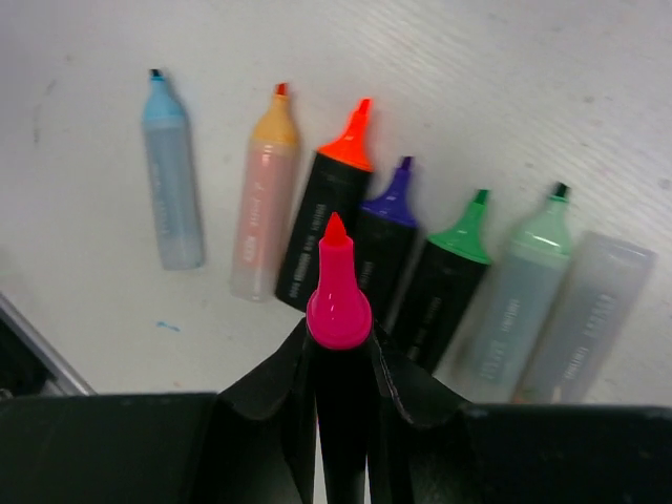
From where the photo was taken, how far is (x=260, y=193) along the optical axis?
0.191 meters

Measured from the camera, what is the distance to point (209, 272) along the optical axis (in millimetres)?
224

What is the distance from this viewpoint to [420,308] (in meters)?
0.174

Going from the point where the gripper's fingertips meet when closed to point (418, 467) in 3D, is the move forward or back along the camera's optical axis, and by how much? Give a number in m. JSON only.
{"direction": "back", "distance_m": 0.099}

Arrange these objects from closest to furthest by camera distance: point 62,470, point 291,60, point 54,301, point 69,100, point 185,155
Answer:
point 62,470
point 291,60
point 185,155
point 69,100
point 54,301

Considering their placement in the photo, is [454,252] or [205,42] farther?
[205,42]

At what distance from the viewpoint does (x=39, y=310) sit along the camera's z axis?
0.275 metres

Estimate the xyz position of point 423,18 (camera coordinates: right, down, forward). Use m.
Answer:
(0.032, -0.098, 0.168)

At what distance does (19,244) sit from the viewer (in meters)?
0.270

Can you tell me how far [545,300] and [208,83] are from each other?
0.185 meters

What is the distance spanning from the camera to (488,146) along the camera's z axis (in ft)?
0.550

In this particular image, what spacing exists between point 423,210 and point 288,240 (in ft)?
0.214

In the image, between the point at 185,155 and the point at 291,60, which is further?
the point at 185,155

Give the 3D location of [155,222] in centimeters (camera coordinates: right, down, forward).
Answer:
(-9.9, -1.9, 21.6)

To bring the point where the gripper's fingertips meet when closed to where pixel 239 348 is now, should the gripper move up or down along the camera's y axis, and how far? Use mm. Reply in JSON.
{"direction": "down", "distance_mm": 31}

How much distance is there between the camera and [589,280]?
0.158m

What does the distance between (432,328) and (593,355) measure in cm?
6.2

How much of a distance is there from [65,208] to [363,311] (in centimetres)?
23.5

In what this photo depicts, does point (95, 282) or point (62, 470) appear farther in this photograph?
point (95, 282)

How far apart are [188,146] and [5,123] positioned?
0.456ft

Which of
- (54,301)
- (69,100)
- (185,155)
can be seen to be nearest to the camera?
(185,155)

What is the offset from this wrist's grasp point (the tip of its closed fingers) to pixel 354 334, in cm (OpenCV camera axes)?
(0.4, 0.0, -5.0)

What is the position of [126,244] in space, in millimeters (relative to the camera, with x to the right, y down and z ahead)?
(-127, -8, 240)

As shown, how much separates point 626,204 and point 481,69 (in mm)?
76

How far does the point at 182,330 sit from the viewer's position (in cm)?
23.7

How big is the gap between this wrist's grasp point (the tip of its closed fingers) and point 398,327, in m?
0.043

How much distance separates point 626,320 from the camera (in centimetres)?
16.1
